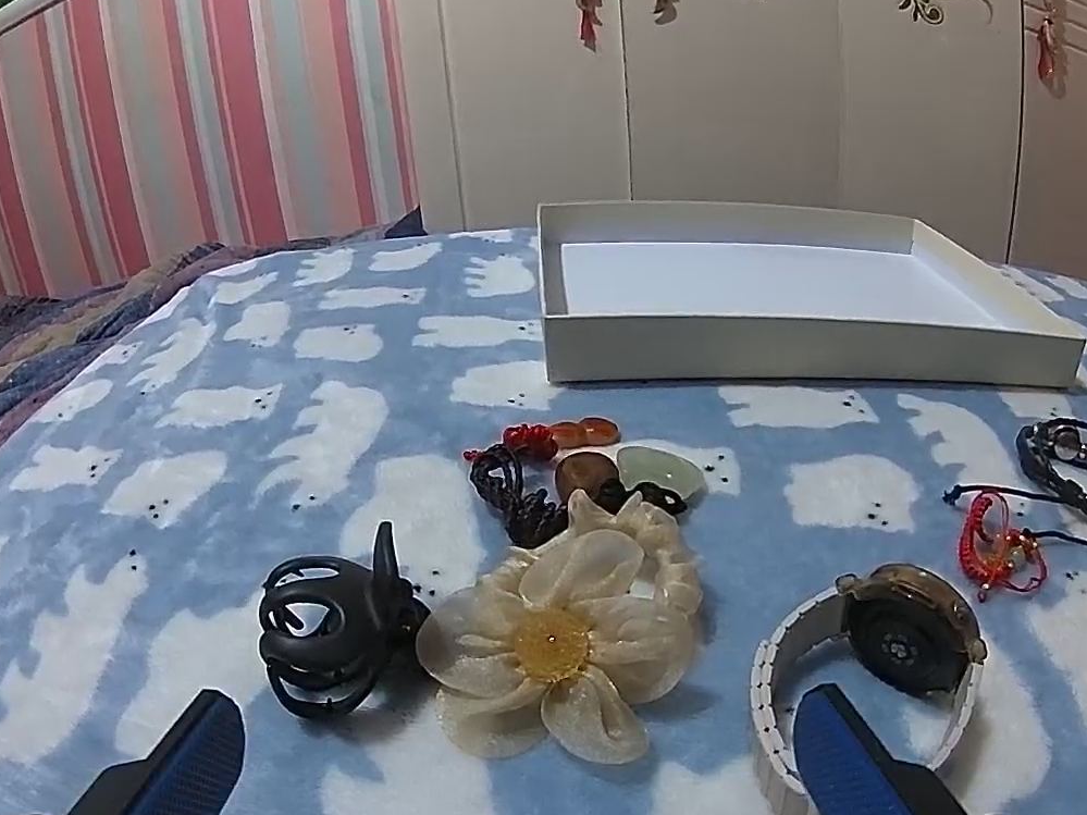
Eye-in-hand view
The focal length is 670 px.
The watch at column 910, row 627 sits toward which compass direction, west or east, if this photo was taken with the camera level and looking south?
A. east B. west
B. west
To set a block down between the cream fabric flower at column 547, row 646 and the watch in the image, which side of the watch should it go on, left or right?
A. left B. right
A. left
